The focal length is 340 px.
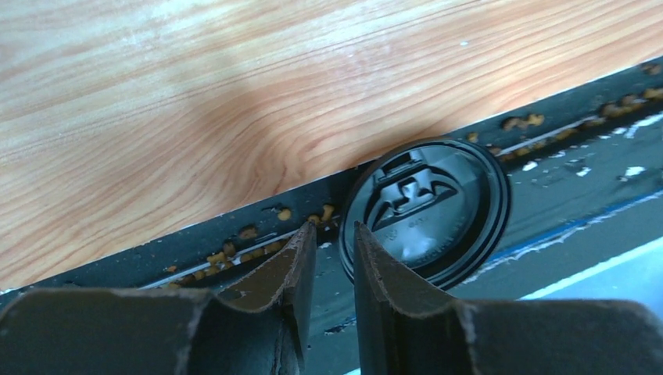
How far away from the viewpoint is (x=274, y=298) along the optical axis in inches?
2.71

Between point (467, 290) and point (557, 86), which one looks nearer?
point (557, 86)

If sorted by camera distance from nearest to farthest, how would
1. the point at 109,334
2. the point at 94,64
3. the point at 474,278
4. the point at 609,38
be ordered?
the point at 109,334 < the point at 94,64 < the point at 609,38 < the point at 474,278

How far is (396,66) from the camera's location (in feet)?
0.445

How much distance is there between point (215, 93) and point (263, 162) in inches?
1.32

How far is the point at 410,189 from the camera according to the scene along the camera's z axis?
165mm

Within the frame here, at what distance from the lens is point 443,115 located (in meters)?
0.153

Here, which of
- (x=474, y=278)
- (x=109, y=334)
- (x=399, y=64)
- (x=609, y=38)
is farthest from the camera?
(x=474, y=278)

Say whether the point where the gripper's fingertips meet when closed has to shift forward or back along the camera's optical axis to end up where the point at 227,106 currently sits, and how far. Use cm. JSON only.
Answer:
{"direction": "back", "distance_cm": 2.3}

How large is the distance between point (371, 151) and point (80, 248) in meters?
0.131

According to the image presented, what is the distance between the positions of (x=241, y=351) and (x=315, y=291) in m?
0.153

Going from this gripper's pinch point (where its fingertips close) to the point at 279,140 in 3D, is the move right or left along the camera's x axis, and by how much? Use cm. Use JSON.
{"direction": "left", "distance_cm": 2.2}

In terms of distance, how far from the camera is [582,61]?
0.158m

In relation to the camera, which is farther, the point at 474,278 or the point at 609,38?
the point at 474,278

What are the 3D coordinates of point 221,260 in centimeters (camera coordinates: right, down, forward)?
(-6.2, 3.8, 18.1)

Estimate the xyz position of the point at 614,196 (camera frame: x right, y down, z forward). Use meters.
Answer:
(0.183, 0.004, 0.220)

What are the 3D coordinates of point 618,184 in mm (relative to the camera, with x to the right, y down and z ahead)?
(181, -4, 215)

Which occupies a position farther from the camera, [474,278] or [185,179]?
[474,278]

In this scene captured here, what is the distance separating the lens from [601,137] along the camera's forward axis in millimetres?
191

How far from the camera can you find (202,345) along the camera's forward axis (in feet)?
0.102

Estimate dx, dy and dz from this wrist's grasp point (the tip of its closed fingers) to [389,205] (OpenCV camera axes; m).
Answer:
(0.027, -0.010, 0.017)

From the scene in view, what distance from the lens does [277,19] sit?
4.55 inches

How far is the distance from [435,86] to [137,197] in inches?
5.18

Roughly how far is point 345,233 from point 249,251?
5.6 centimetres

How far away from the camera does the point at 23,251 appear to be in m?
0.134

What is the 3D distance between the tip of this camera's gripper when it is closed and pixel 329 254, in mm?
34
